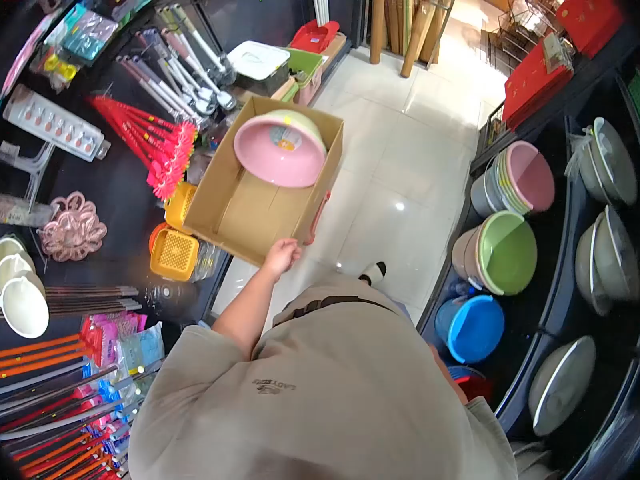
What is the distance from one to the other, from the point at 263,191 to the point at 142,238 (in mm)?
777

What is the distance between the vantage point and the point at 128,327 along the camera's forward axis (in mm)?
843

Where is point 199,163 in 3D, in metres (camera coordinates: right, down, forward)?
(-0.675, -0.428, 1.224)

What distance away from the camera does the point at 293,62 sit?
1.409 metres

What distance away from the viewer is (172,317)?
112.0 centimetres

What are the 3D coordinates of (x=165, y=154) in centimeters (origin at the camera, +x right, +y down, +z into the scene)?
(-61.4, -34.1, 79.7)

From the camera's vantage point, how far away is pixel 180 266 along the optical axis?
3.775 ft

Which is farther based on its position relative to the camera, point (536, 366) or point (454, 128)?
point (454, 128)

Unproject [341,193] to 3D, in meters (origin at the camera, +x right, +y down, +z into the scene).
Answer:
(0.135, -0.299, 1.555)

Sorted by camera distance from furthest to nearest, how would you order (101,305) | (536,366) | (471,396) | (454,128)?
(454,128), (471,396), (101,305), (536,366)

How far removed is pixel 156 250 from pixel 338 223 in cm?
106.2

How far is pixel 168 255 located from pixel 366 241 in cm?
112.9

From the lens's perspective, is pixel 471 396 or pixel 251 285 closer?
pixel 251 285

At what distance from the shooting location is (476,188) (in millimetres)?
1317

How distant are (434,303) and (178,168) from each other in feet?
4.843

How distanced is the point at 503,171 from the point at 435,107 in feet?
3.673

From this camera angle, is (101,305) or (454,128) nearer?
(101,305)

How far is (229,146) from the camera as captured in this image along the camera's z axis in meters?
0.832

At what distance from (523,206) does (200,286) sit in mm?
1750

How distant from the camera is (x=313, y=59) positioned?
1309 mm

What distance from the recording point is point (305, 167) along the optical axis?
97.9 cm

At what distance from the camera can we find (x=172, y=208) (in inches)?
43.06

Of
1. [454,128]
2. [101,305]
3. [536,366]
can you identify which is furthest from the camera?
[454,128]
